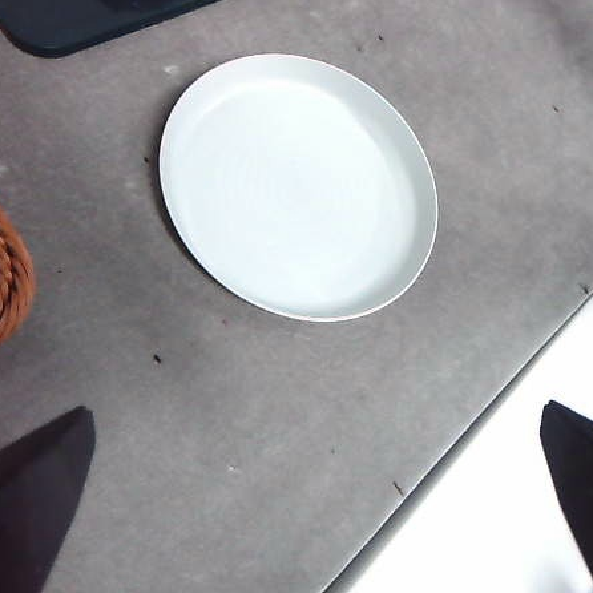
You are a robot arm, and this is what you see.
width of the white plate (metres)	0.188
